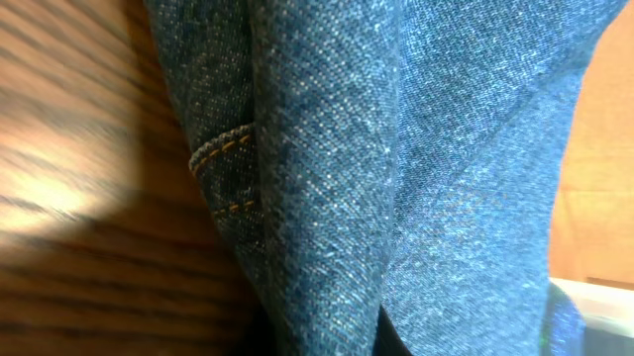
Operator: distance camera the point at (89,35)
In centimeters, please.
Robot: Roughly 7.3 centimeters from the viewpoint.
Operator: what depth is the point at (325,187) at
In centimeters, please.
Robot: I'd estimate 6.3 centimeters.
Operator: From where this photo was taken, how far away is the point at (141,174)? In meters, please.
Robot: Maybe 0.083 meters.
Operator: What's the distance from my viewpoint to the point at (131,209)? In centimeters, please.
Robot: That's 8.2 centimeters.
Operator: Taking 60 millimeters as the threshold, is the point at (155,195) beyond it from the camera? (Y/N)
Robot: Y
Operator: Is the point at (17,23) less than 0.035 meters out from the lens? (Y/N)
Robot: N
